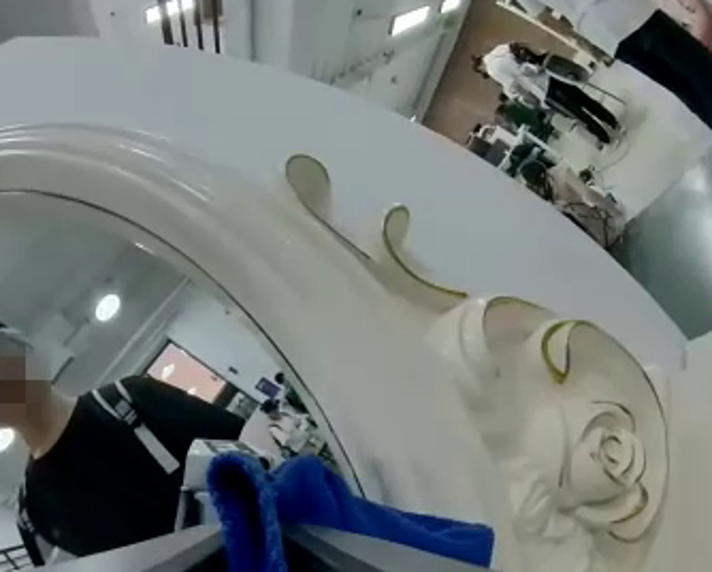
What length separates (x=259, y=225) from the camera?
165 mm

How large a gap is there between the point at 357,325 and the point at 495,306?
76 mm

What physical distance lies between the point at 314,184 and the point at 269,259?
52mm

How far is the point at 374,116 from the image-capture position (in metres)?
0.331

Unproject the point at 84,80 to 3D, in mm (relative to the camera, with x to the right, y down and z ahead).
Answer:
(-299, -274, 285)

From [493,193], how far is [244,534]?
0.320 m

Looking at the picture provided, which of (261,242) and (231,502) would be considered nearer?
(231,502)

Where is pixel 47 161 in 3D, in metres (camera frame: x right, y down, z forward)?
(-0.193, -0.098, 0.153)

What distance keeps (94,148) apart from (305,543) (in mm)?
239

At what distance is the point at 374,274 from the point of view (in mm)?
163

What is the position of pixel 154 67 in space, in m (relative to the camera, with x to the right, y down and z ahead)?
(-0.220, -0.283, 0.322)

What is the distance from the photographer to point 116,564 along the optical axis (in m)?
0.042

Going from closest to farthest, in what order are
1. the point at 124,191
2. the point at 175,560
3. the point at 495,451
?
the point at 175,560 → the point at 495,451 → the point at 124,191

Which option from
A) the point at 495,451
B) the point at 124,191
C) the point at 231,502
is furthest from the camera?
the point at 124,191

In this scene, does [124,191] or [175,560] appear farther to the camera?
[124,191]

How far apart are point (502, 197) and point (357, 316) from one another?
8.91 inches

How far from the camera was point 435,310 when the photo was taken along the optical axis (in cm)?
16.9

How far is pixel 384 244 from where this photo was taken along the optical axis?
173mm

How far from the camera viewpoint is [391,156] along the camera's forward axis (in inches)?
11.00

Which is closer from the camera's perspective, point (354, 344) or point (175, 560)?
point (175, 560)

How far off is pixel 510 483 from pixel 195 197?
0.710ft

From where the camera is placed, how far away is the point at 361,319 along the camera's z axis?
0.151 metres

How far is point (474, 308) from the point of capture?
0.166m
